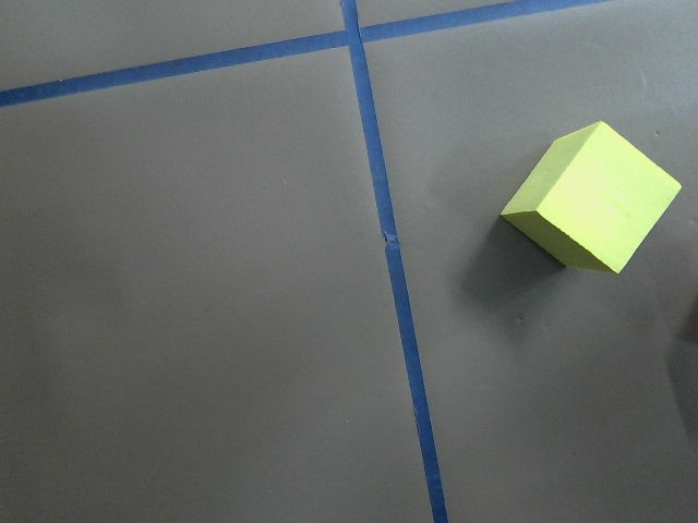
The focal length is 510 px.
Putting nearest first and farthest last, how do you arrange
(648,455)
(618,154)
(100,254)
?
1. (618,154)
2. (100,254)
3. (648,455)

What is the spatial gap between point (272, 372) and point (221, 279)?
0.07 m

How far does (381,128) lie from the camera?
0.33 meters

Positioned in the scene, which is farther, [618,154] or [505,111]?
[505,111]

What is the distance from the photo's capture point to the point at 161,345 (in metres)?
0.33

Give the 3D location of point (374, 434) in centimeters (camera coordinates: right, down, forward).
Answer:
(1.7, 11.3, 33.9)

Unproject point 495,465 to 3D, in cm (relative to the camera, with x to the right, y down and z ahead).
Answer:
(9.9, 13.6, 34.3)

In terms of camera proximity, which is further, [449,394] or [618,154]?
[449,394]

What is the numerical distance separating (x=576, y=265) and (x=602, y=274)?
0.127 feet

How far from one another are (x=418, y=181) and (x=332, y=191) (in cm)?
5.7

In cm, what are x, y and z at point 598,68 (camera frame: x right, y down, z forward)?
(16.4, -13.0, 33.4)

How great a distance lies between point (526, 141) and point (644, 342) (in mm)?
159

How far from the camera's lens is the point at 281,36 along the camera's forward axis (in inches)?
12.75

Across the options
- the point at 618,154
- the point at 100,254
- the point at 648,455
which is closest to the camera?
the point at 618,154

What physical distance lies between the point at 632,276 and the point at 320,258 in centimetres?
21.0

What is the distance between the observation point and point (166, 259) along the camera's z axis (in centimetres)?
32.8

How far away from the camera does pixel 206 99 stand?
1.062 feet

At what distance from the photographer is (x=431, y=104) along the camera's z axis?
13.01 inches

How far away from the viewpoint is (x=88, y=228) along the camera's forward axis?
32.4 centimetres

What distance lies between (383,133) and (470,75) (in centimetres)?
6.8

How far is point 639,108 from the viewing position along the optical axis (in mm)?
336

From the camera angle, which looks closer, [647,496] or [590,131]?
[590,131]

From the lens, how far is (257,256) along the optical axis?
12.99 inches
